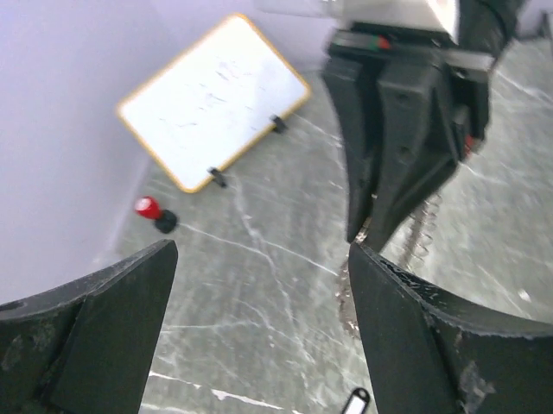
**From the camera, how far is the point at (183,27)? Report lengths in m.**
0.738 metres.

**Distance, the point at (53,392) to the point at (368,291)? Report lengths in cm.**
9.6 centimetres.

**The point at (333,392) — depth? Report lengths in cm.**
39.5 centimetres.

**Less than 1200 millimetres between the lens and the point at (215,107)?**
Yes.

